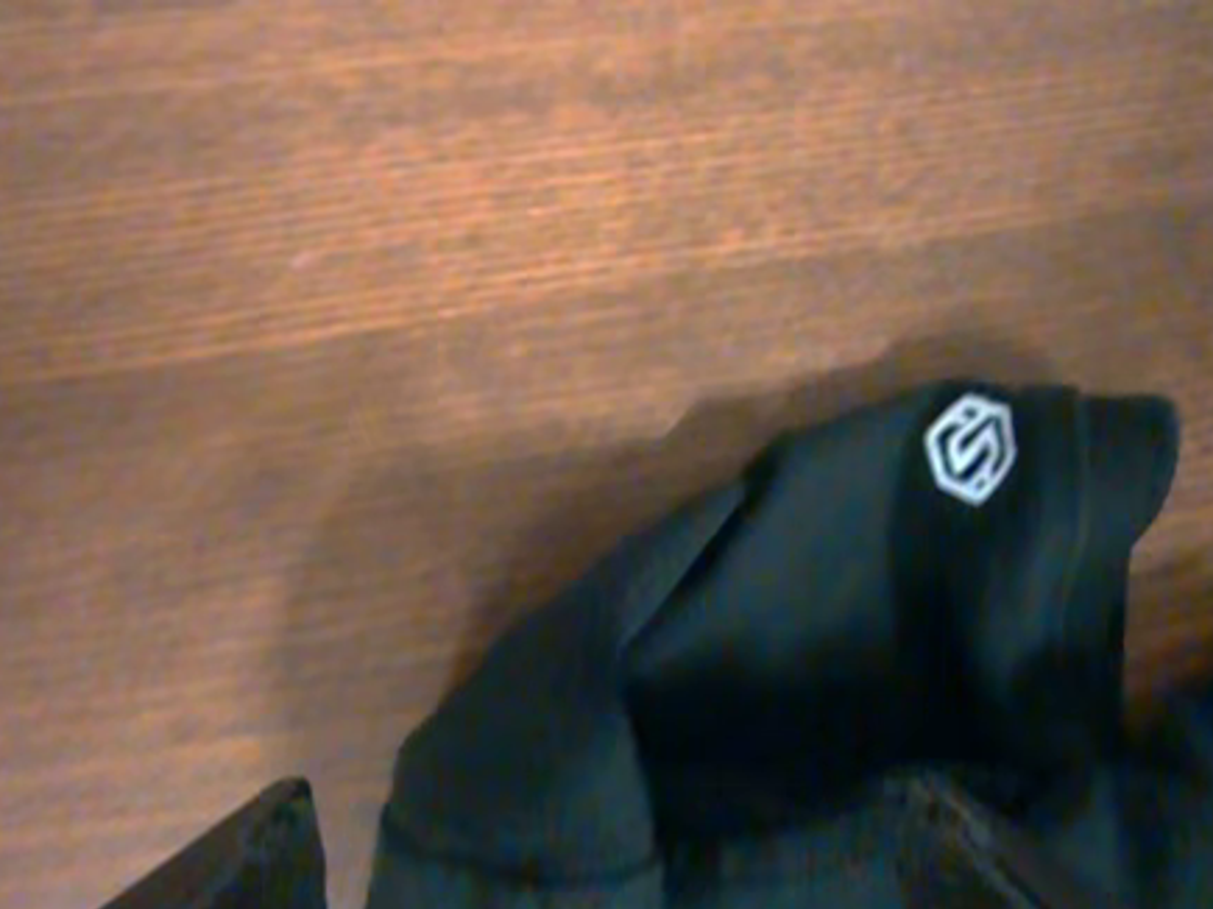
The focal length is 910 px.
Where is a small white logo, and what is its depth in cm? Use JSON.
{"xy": [971, 450], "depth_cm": 16.2}
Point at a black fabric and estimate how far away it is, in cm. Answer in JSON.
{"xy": [849, 631], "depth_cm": 16.8}
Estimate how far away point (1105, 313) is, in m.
0.18
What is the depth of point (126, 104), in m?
0.17
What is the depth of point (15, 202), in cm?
16.5
